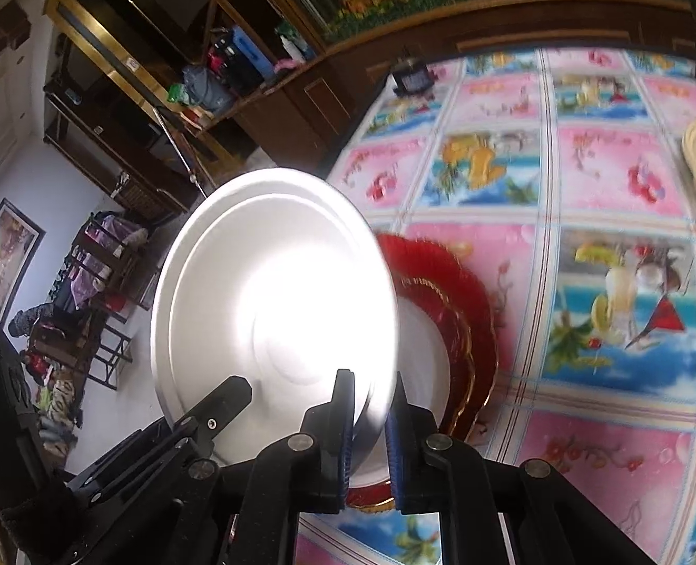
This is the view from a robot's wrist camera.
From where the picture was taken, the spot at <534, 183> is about 25.8 cm away.
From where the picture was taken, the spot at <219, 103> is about 146.6 cm away.
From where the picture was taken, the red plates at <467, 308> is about 19.8 cm away.
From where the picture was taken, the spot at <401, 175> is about 36.6 cm away.
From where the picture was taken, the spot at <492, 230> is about 25.8 cm away.
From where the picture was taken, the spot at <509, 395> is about 18.5 cm away.
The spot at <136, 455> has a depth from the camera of 13.7 cm.
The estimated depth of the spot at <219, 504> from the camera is 6.0 cm.
